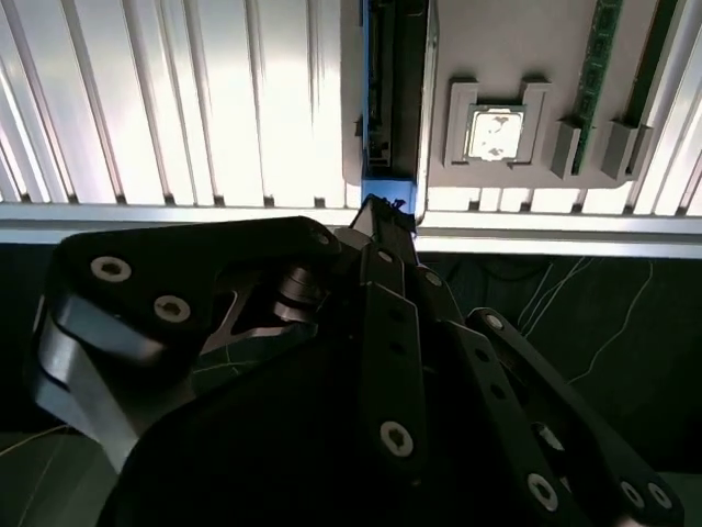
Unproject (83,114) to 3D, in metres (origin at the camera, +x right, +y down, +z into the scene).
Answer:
(-0.190, -0.105, 0.308)

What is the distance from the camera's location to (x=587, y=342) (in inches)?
56.27

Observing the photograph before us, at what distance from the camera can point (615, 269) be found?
1298mm

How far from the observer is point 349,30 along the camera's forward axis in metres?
0.27

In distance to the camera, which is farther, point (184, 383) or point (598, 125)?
point (598, 125)

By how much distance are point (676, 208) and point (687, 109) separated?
7.4cm

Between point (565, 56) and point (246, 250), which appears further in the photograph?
point (565, 56)

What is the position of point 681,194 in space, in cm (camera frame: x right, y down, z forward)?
(25.0, -5.0, 32.2)

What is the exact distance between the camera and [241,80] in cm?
29.3

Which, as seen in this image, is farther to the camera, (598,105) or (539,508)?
(598,105)

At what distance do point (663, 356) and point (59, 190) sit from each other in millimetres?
1762

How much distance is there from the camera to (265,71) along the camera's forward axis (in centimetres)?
29.0

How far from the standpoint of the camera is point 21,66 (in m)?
0.29

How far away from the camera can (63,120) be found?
31.0 cm

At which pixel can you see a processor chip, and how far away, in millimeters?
(494, 131), 285 millimeters

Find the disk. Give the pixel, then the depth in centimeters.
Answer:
[395, 88], 14.9 centimeters

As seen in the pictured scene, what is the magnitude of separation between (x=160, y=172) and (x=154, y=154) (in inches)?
0.59

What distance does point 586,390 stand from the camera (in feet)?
5.04

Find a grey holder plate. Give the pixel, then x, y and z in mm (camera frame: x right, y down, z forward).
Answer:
(494,43), at (91, -137, 270)

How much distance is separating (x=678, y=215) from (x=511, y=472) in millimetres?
358
